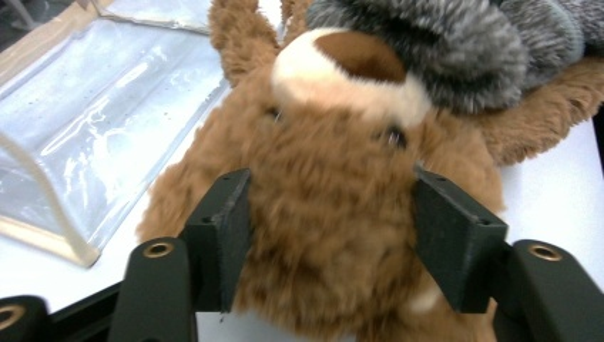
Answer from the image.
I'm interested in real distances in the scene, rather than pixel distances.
What distance separates the point at column 184, row 33 from the point at column 103, row 175? Reply in plain English.
Approximately 18.0 centimeters.
Camera distance of the point at column 549, row 198? Reply in plain English.
Somewhere near 20.2 centimeters.
What's nearer the camera in this picture, the point at column 355, row 143 or the point at column 103, row 175? Reply in plain English.
The point at column 355, row 143 sits closer.
I'd like the distance from the camera to the point at column 184, row 33. Reply in plain English.
Approximately 32.7 centimeters.
How far does the point at column 356, row 128 lie from the point of view of this shot? Reply in plain English.
The depth is 11.9 centimeters.
